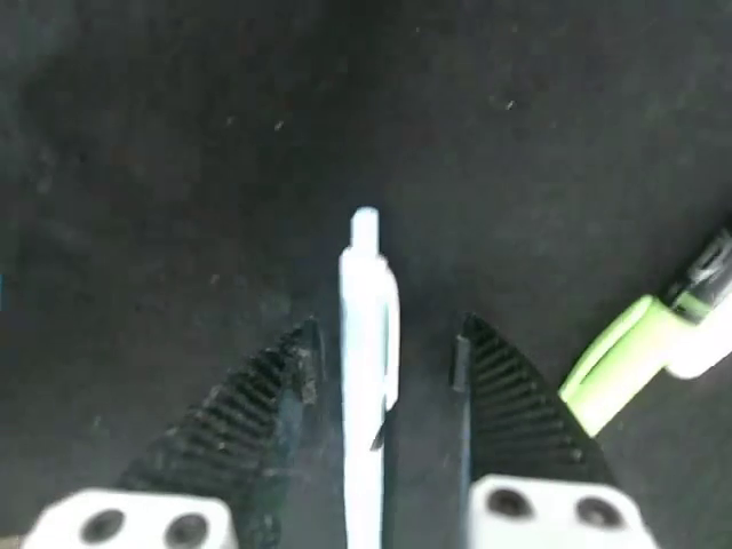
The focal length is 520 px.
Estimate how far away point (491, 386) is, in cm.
10.6
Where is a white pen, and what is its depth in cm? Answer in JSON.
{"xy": [367, 285], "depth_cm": 13.1}
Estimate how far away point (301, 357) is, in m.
0.120
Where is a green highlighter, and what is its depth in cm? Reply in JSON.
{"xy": [618, 357], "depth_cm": 14.3}
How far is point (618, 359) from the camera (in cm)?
14.3
